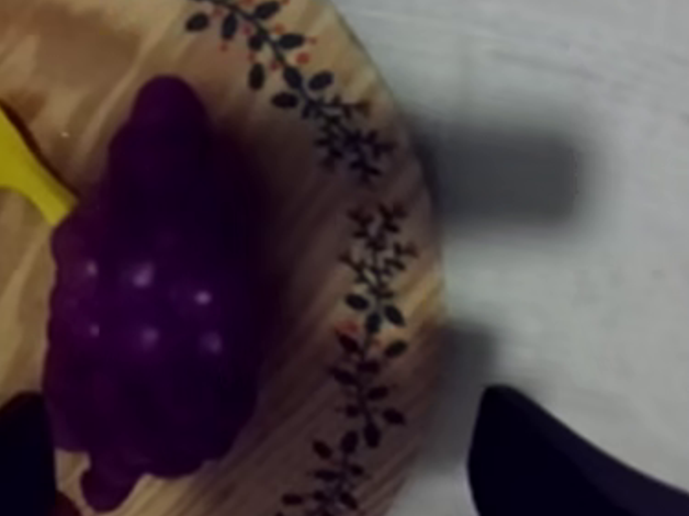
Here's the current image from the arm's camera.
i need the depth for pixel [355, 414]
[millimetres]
235 mm
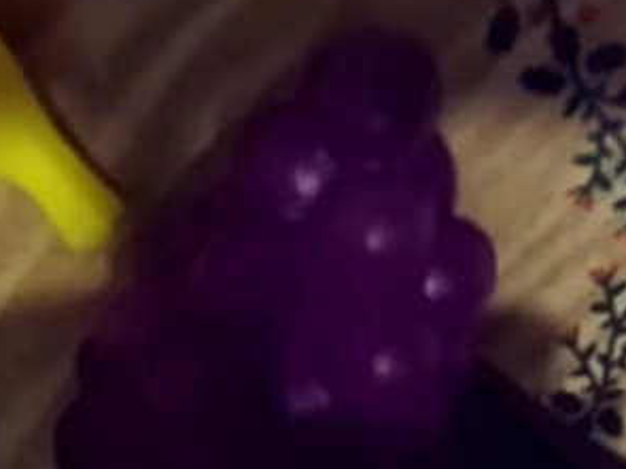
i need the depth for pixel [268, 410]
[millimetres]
107 mm
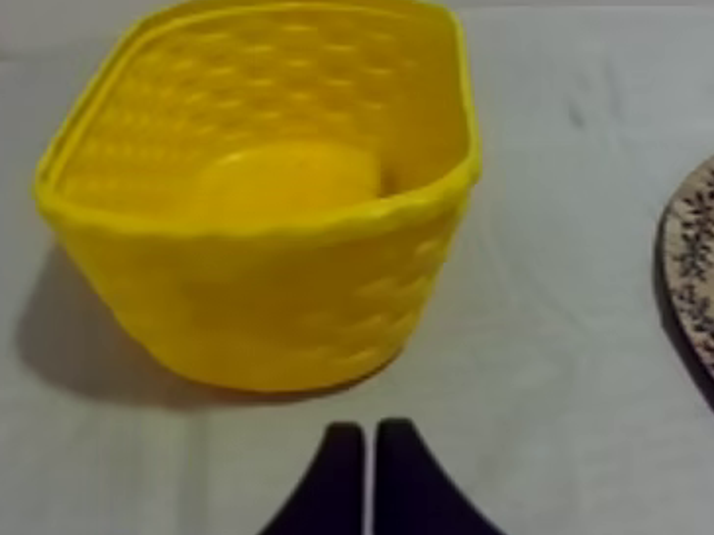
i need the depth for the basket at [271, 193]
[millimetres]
471 mm
